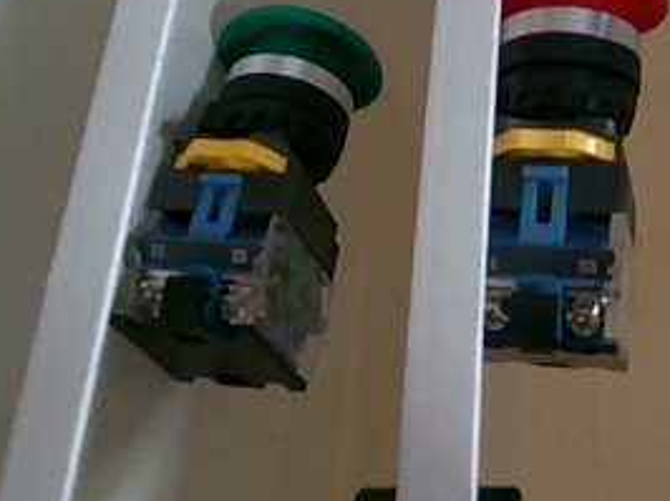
In camera coordinates, the green-headed button at (x=268, y=192) has a depth of 19.0 centimeters.
The distance from the camera to the spot at pixel (x=608, y=117) is 17.8 centimeters.
The scene depth at the red button at (x=567, y=167) is 17.2 centimeters.
Straight-line distance, the spot at pixel (x=489, y=290) to the green-headed button at (x=268, y=192): 4.9 centimeters.
Looking through the camera, the spot at pixel (x=293, y=338) is about 19.5 centimeters away.
Along the camera's viewing axis, the spot at pixel (x=489, y=290) is 16.6 centimeters out.
